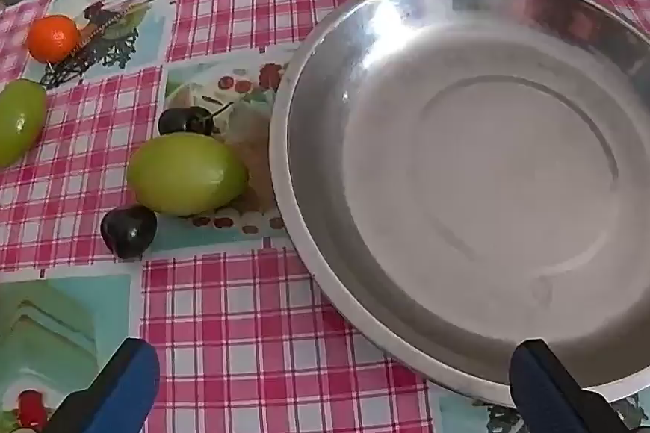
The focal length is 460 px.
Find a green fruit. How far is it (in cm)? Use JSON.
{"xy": [181, 174], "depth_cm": 18.5}
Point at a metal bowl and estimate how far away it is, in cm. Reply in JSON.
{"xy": [497, 167], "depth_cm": 21.2}
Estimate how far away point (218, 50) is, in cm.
25.5
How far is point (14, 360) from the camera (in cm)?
18.3
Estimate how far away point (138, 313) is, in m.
0.19
